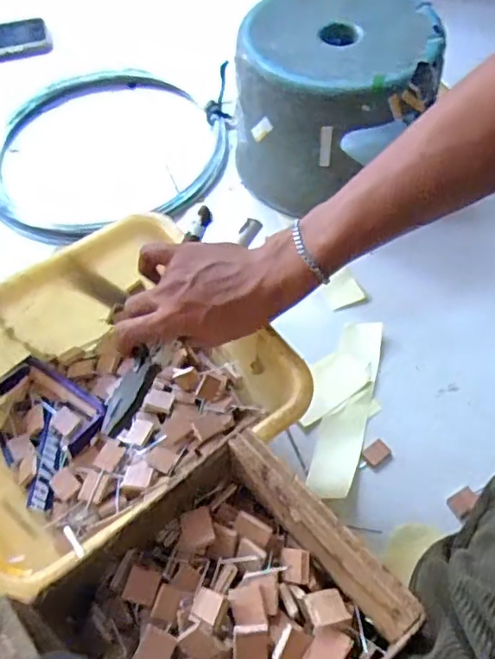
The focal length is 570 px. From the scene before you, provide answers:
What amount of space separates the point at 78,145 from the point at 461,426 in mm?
621

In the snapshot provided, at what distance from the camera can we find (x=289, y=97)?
1.947 ft

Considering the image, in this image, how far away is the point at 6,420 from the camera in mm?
544

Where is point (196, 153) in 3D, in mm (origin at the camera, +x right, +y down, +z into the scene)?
(-72, -253, 843)

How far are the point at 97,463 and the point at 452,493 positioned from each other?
0.31 meters

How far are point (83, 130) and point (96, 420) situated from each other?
46.7 cm

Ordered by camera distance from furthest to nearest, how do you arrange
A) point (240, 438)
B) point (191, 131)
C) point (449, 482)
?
1. point (191, 131)
2. point (449, 482)
3. point (240, 438)

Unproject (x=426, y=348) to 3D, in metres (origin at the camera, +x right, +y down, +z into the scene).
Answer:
(0.188, 0.020, 0.594)

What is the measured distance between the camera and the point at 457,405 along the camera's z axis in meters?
0.55

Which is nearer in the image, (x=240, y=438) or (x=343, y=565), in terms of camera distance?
(x=343, y=565)

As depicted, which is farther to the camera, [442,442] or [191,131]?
[191,131]

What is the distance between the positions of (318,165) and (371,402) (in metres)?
0.27

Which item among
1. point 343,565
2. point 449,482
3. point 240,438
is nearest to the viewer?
point 343,565

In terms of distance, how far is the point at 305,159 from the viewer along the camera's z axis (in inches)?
25.13

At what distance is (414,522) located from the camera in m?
0.49

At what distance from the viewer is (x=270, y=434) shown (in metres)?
0.43

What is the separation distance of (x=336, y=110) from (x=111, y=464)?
409 mm

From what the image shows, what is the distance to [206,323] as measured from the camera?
1.453 feet

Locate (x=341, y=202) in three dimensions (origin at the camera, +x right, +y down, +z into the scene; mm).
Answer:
(67, -90, 410)

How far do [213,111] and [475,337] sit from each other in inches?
18.11

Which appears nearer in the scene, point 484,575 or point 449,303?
point 484,575

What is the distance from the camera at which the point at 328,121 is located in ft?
1.97

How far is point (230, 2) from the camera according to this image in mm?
1135
